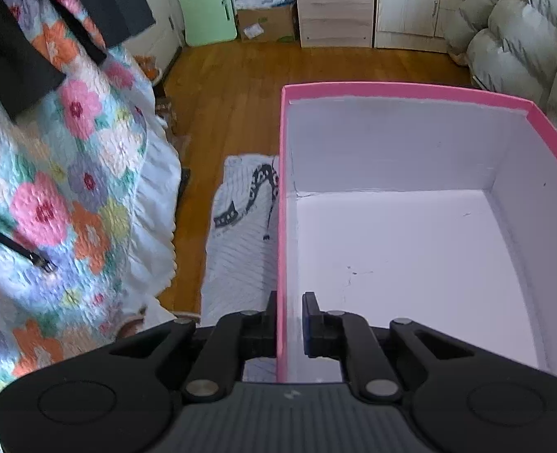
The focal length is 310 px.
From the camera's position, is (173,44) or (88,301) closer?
(88,301)

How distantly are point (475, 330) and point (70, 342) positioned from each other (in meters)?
0.80

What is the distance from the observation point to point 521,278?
0.19 m

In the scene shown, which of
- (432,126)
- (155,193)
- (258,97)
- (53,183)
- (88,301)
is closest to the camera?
(432,126)

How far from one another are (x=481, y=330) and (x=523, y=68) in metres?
0.85

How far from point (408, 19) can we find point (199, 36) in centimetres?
140.9

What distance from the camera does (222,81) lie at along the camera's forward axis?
60.82 inches

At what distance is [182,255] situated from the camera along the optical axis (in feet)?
3.33

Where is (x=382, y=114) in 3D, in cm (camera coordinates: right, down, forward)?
(7.0, -7.6, 19.1)

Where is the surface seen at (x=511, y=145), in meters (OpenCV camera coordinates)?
(0.191, -0.067, 0.193)

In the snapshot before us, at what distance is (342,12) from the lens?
142.4 cm

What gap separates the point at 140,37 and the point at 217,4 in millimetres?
628

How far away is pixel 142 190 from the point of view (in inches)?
33.87

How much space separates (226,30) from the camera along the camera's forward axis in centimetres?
180.1

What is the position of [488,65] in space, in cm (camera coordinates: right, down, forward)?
(63.1, -49.2, 67.4)

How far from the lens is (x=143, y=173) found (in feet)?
2.81

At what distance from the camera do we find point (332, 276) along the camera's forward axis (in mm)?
224

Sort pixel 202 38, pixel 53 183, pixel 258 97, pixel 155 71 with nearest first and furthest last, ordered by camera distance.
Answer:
pixel 53 183 → pixel 155 71 → pixel 258 97 → pixel 202 38

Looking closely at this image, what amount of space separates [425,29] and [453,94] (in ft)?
5.98

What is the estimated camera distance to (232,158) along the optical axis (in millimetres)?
313

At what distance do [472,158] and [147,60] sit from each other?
4.807ft

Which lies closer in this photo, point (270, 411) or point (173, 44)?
point (270, 411)

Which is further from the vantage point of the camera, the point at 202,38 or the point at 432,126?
the point at 202,38
